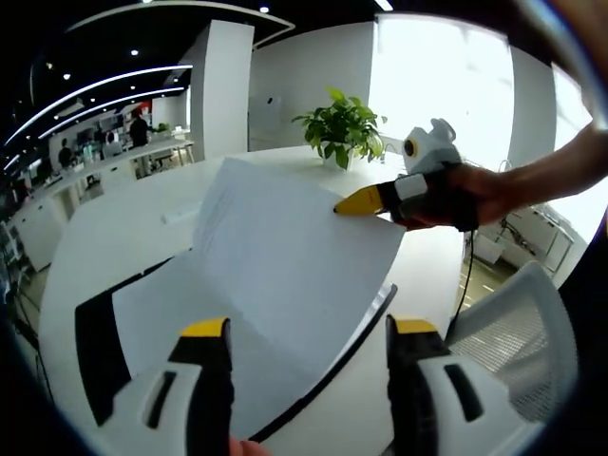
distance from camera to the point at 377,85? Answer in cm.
It's roughly 189.3 cm from the lens.
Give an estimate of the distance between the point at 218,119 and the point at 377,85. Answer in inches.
About 83.9 in, straight-line.
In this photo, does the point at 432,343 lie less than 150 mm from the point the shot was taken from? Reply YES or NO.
YES
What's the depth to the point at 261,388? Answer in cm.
It's roughly 14.8 cm from the lens.
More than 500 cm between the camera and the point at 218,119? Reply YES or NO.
NO
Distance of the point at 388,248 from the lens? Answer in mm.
Maybe 178 mm.
